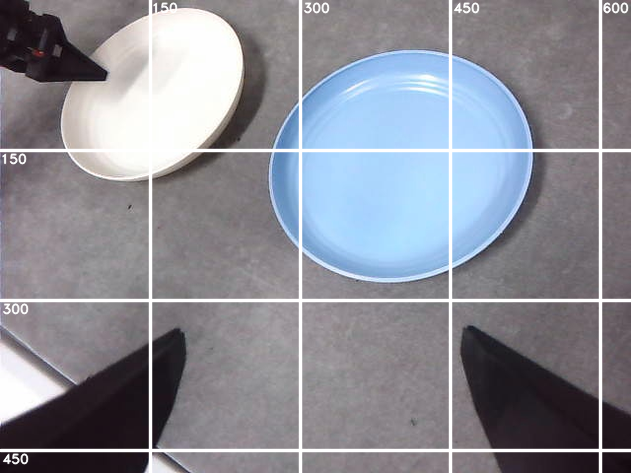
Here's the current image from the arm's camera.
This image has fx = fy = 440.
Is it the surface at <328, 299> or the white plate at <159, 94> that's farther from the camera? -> the white plate at <159, 94>
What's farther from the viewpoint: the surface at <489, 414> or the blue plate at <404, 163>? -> the blue plate at <404, 163>
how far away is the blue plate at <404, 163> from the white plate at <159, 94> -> 26.9 cm
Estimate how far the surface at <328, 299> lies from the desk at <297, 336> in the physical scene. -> 3.7 cm
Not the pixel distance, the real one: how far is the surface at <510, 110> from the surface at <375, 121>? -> 10.6 cm
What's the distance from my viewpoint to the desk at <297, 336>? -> 33.9 cm
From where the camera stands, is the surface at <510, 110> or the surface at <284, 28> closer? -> the surface at <510, 110>
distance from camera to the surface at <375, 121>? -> 38.0 cm
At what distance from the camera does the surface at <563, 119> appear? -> 34.5 cm
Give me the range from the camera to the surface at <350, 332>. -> 33.0 cm
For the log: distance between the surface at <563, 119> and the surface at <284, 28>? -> 27.8 cm
